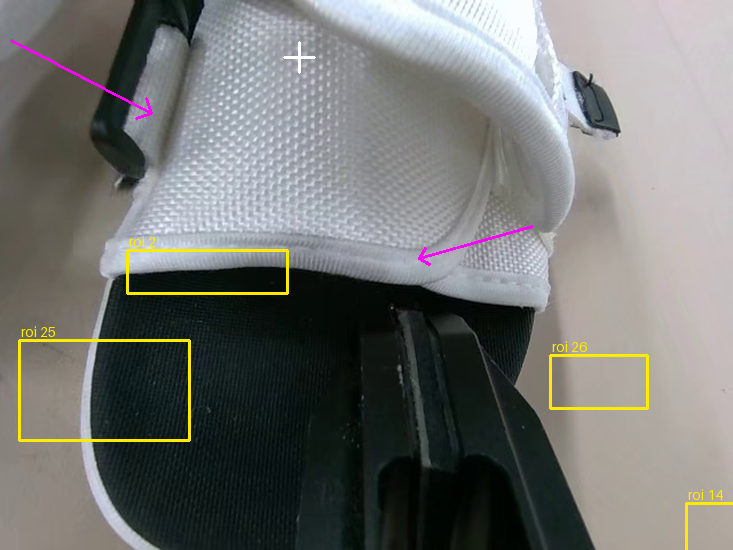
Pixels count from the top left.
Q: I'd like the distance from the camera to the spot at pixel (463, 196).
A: 9.2 centimetres
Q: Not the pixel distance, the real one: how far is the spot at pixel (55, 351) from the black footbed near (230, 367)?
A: 4.7 centimetres
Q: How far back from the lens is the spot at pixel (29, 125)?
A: 11.8 centimetres
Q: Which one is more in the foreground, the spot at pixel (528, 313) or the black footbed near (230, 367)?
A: the black footbed near (230, 367)
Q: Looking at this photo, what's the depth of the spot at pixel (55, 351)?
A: 10.2 centimetres
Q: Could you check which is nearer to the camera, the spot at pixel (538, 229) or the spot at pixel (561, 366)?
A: the spot at pixel (538, 229)
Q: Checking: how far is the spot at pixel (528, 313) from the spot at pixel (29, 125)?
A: 14.0 centimetres
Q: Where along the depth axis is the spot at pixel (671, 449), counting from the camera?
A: 12.8 centimetres
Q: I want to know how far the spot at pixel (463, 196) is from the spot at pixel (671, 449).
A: 10.4 centimetres
